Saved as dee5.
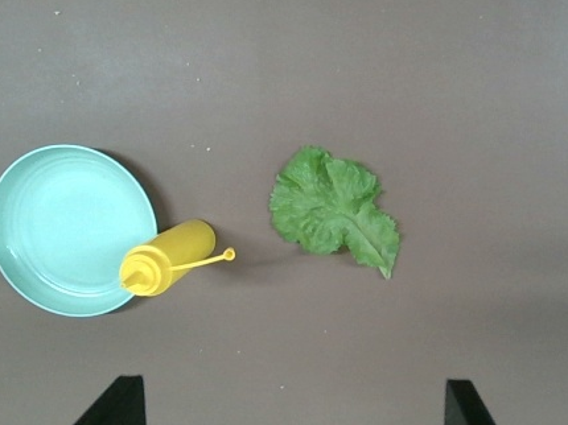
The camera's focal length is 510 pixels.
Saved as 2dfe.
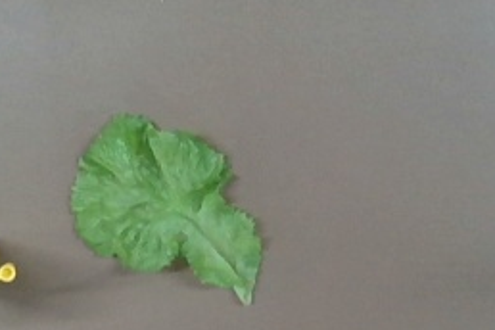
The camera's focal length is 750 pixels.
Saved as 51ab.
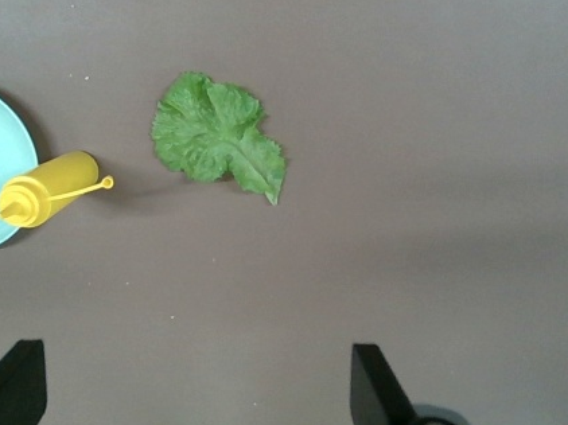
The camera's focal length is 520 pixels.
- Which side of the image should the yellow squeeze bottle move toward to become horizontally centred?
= right
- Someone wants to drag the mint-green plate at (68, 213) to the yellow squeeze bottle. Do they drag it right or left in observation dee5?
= right
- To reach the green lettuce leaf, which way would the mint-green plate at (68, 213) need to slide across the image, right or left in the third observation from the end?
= right
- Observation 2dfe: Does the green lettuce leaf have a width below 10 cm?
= no
